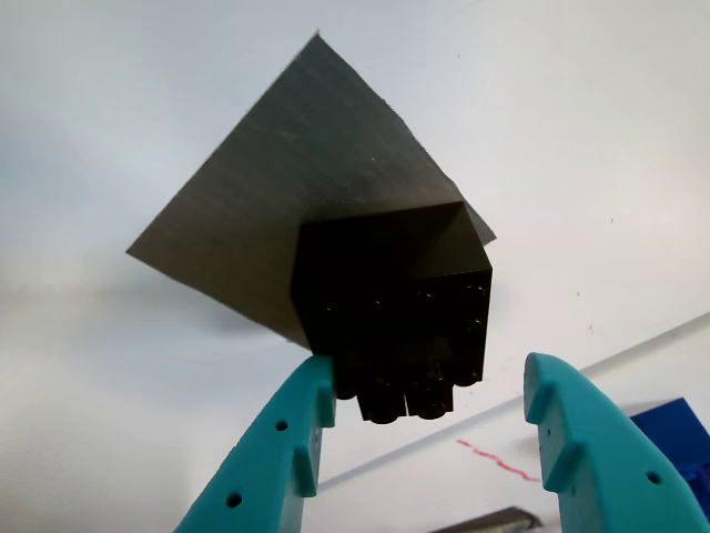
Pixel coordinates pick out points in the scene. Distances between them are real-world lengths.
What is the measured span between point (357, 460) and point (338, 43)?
0.131m

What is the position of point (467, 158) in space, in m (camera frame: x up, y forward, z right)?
(0.018, 0.064, 0.018)

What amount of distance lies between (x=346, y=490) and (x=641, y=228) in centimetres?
13.9

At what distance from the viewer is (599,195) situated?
70mm

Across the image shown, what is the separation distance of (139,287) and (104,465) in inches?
3.69

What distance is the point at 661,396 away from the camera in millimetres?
118

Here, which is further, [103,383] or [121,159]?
[103,383]

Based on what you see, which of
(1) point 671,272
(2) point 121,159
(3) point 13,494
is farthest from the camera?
(3) point 13,494

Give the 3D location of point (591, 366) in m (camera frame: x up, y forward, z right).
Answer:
(-0.028, 0.106, 0.064)

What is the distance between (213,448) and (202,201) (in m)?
0.095

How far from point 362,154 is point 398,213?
0.013 meters

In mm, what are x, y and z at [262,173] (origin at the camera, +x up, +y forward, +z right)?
(15, 64, -16)

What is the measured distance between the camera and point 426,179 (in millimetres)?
66

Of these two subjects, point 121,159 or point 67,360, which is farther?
point 67,360

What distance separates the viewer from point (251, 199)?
0.067 m

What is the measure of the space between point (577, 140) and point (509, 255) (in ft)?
0.080

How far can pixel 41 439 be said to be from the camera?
119 mm

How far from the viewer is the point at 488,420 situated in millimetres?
122

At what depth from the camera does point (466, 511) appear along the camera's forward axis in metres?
0.178

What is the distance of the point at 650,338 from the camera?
99 millimetres

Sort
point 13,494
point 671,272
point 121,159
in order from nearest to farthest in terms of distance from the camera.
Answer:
point 121,159 < point 671,272 < point 13,494

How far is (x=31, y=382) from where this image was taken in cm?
9.9

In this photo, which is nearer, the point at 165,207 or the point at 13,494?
the point at 165,207
